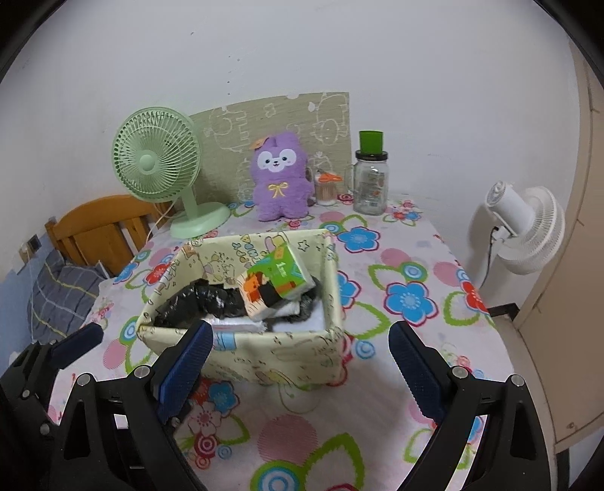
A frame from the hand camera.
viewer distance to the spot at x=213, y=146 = 55.8 cm
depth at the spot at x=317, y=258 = 29.7 cm
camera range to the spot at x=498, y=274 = 78.3 cm
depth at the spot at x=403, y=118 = 48.5 cm
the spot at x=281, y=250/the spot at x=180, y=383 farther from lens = The spot at x=281, y=250
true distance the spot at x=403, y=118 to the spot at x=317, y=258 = 48.1 cm
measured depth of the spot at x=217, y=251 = 29.7 cm
